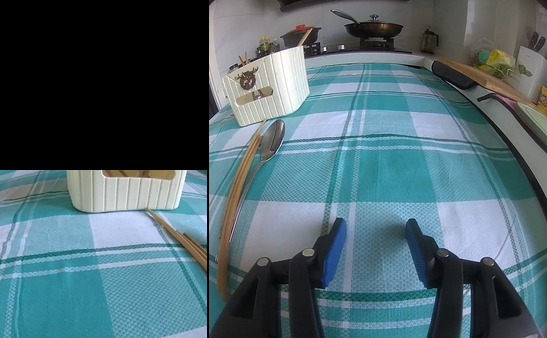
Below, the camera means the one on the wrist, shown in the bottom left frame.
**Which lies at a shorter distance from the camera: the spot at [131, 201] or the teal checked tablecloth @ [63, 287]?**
The teal checked tablecloth @ [63, 287] is closer to the camera.

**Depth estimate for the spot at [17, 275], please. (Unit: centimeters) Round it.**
About 15 cm.

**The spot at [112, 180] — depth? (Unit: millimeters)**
Roughly 213 mm.

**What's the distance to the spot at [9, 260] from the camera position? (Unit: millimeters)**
Its depth is about 168 mm.

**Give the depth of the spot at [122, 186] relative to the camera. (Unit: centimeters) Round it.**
It's 22 cm away.

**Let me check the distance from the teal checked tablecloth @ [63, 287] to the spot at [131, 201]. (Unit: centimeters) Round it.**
I'd say 15 cm.

